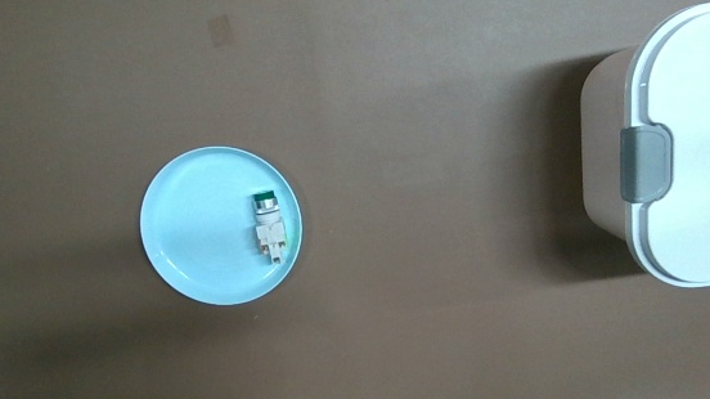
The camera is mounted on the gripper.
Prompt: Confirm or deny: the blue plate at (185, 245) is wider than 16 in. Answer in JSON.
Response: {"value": false}

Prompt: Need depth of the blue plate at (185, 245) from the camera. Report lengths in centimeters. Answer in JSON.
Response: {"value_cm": 58.5}

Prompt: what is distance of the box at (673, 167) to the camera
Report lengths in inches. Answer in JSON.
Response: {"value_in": 16.3}

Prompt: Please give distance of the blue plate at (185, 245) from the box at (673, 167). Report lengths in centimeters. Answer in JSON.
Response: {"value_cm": 48.7}

